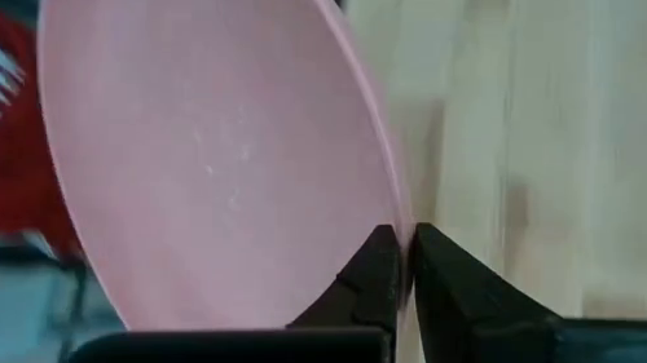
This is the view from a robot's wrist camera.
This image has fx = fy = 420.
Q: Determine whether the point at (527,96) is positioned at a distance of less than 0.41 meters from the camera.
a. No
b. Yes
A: b. Yes
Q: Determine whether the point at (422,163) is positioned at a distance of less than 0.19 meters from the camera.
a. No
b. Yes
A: a. No
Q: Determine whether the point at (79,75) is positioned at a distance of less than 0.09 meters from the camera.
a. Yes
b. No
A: b. No
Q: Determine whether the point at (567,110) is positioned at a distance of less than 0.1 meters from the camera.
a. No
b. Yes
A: a. No
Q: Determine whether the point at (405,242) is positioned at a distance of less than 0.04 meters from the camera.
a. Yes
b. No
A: b. No
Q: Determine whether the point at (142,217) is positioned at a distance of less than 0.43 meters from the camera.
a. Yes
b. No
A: a. Yes
